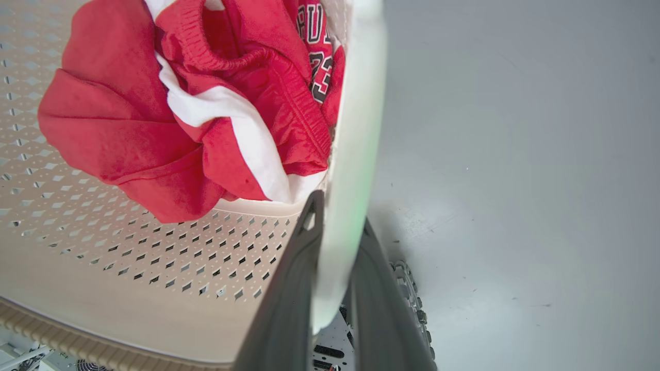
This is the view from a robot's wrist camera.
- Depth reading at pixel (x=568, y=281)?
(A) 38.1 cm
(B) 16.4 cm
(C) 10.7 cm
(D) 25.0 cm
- A
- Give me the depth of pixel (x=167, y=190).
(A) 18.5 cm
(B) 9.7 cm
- A
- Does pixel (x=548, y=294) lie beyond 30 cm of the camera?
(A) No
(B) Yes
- B
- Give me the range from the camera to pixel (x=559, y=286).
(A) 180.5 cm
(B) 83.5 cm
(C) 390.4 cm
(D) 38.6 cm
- D
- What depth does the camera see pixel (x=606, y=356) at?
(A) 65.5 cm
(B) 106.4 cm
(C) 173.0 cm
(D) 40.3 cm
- D
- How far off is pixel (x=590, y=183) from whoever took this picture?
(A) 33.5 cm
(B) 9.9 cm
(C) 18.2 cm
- A
